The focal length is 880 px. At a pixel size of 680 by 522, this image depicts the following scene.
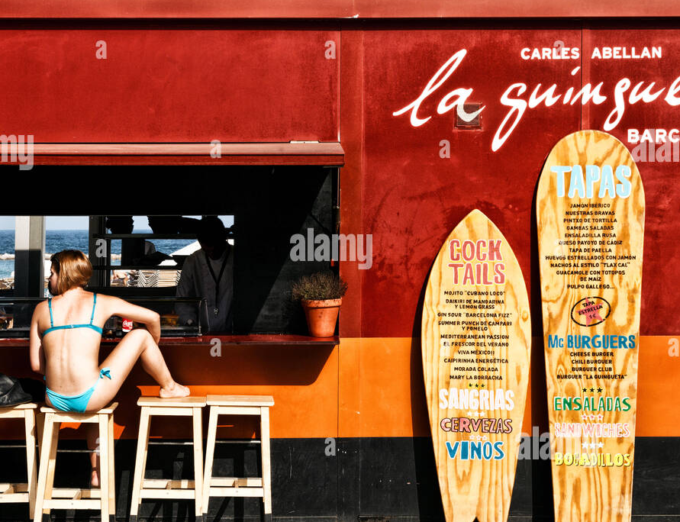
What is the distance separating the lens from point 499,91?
5.26 metres

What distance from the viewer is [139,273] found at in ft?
18.6

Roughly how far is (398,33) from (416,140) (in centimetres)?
65

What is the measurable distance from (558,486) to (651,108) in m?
2.31

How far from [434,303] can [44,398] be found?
7.47ft

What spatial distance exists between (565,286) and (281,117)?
6.44 ft

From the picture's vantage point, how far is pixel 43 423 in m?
4.79

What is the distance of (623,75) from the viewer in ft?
17.3

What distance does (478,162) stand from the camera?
5.26 m

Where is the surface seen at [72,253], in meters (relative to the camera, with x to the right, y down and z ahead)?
(-1.45, -0.04, 4.76)

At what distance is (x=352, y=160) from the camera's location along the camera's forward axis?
524 cm

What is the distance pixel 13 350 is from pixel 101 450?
3.21 ft

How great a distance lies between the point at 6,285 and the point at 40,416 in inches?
58.6

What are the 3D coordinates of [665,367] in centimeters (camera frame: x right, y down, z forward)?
(194, 64, 524)

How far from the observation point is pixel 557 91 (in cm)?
526

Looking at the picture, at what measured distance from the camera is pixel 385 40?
5251 mm

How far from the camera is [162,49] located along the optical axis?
17.2ft

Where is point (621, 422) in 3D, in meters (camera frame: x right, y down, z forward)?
(1.66, 0.95, 5.17)
